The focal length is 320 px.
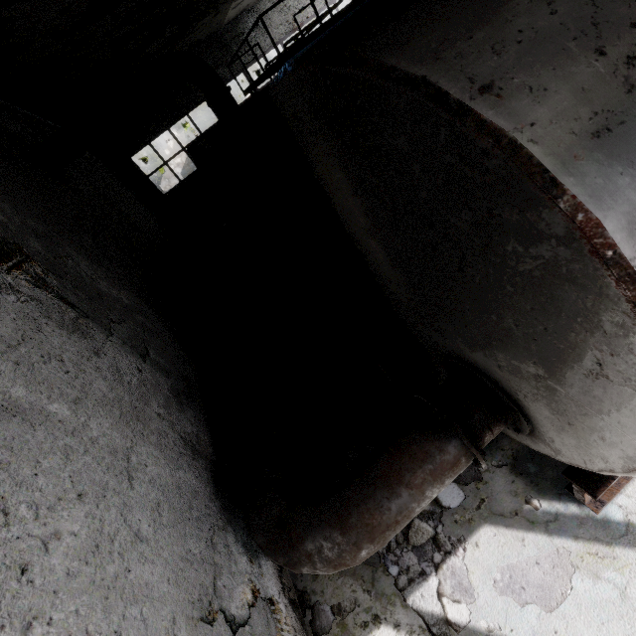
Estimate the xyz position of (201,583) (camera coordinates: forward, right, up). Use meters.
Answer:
(2.47, -0.91, -2.06)

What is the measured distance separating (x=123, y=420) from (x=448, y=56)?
3613mm

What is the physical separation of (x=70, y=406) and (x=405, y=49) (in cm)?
330

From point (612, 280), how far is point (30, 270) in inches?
195

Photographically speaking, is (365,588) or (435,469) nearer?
(435,469)

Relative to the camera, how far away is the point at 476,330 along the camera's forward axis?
210 cm

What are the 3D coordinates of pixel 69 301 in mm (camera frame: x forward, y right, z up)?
(3816, -2988, 197)

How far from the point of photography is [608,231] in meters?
0.98

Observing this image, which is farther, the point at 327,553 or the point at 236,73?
the point at 236,73

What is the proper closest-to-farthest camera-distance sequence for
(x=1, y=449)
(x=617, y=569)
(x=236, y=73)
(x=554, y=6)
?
(x=554, y=6) < (x=1, y=449) < (x=617, y=569) < (x=236, y=73)

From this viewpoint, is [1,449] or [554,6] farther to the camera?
[1,449]

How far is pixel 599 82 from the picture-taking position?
3.36 feet

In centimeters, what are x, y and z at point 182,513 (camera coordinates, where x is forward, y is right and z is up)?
(285, -121, -175)

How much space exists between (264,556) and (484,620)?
209 cm

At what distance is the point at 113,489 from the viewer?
242 cm

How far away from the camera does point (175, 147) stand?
36.2 metres

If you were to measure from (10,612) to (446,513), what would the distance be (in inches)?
128

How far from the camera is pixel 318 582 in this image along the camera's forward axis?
3359 mm

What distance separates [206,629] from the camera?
87.5 inches

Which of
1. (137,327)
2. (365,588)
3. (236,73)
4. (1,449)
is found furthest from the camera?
(236,73)

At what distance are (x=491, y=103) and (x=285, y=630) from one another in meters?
4.06

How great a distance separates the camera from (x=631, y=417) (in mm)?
1452

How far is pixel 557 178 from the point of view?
0.99 meters
